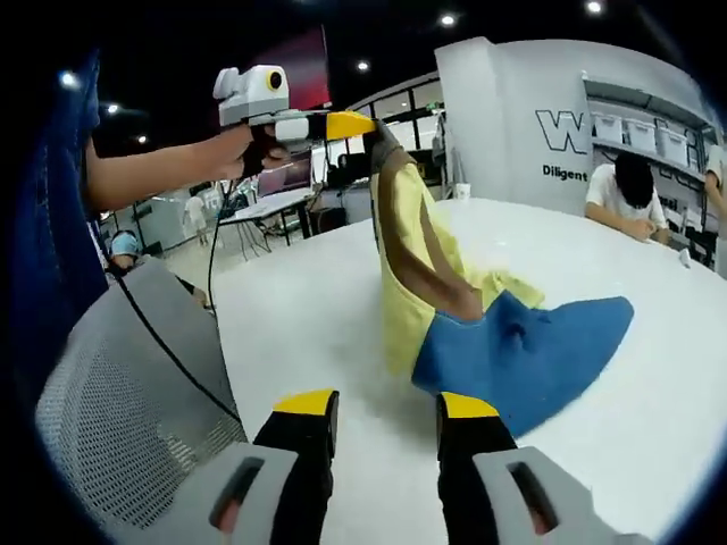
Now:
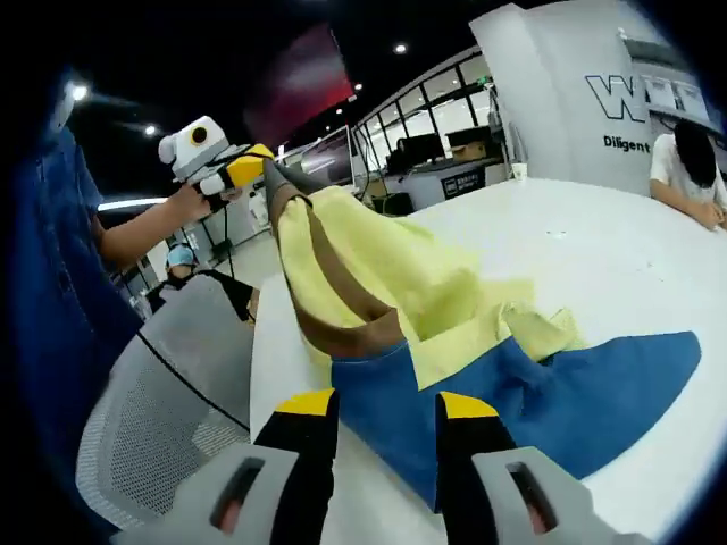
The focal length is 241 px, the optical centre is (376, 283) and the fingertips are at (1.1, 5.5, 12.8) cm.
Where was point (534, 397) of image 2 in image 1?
[527, 340]
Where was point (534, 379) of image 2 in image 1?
[528, 324]
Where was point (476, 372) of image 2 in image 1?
[484, 322]
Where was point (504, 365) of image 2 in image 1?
[505, 314]
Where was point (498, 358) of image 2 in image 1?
[499, 308]
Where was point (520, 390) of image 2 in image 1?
[517, 335]
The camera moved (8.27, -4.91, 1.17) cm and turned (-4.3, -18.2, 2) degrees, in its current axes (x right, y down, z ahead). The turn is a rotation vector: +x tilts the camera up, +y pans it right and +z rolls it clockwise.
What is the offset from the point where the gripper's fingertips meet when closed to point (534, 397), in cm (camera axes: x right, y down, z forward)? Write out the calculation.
Match in image 1: (527, 340)
Lens distortion: large, but it has little effect on this depth
Without the rotation = (527, 340) rotated by (4.3, 18.2, -2) degrees = (664, 328)
Parallax in x = 664 - 534 = 130 px
Pixels from centre = 664 - 376 = 288 px
Depth = (focal length × move right - pixels from centre × move ahead) / parallax = (241 × 8.27 - 288 × 1.17) / 130 = (1993.07 - 336.96) / 130 = 1656.11 / 130 = 12.7 cm
Right of the camera ≈ 11.0 cm
Down from the camera ≈ 8.0 cm
From the fingertips = (right, down, depth) - fingertips = (11.0, 8.0, 12.7) - (1.1, 5.5, 12.8) = (9.9, 2.5, -0.1) cm
Between the fingers? no
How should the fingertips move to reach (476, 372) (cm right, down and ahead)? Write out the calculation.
Match in image 1: (484, 322)
Lens distortion: large, but it has little effect on this depth
Without the rotation = (484, 322) rotated by (4.3, 18.2, -2) degrees = (595, 304)
Parallax in x = 595 - 476 = 119 px
Pixels from centre = 595 - 376 = 219 px
Depth = (focal length × move right - pixels from centre × move ahead) / parallax = (241 × 8.27 - 219 × 1.17) / 119 = (1993.07 - 256.23) / 119 = 1736.84 / 119 = 14.6 cm
Right of the camera ≈ 6.7 cm
Down from the camera ≈ 6.1 cm
From the fingertips = (right, down, depth) - fingertips = (6.7, 6.1, 14.6) - (1.1, 5.5, 12.8) = (5.6, 0.6, 1.8) cm
Between the fingers? no
